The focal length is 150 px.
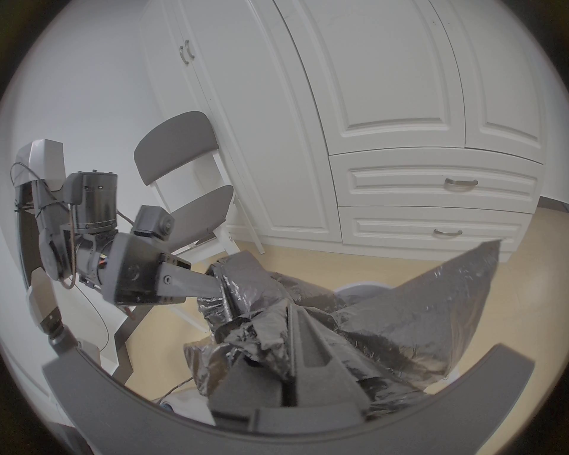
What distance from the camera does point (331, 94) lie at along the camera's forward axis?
1.035 feet

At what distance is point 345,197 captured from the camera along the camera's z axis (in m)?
0.497

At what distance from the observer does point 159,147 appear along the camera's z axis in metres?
0.483

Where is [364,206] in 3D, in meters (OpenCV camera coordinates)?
(0.275, -0.072, 0.485)

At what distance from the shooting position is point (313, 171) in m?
0.493

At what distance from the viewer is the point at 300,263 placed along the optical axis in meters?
0.734

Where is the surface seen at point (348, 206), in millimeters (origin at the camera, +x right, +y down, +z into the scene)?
(227, -77, 513)

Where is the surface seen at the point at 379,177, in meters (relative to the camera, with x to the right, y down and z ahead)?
(0.284, -0.150, 0.400)

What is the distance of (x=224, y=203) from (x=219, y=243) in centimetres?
13.0

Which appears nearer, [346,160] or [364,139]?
[364,139]

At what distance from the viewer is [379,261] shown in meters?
0.582

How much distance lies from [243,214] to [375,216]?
575 mm

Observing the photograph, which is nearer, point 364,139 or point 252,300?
point 252,300

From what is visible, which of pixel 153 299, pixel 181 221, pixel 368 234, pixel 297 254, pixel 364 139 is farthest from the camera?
pixel 297 254

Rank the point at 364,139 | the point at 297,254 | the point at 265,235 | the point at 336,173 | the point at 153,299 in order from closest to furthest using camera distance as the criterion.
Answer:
the point at 153,299 < the point at 364,139 < the point at 336,173 < the point at 297,254 < the point at 265,235

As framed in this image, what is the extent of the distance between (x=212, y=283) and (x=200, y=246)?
0.925ft

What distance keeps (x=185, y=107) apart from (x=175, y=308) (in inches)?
33.66

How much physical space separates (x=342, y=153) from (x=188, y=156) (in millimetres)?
586

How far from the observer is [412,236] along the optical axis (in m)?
0.454

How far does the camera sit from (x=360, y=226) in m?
0.540

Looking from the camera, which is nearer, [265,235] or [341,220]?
[341,220]

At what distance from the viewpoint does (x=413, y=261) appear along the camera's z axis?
1.671ft

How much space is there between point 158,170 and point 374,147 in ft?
2.646
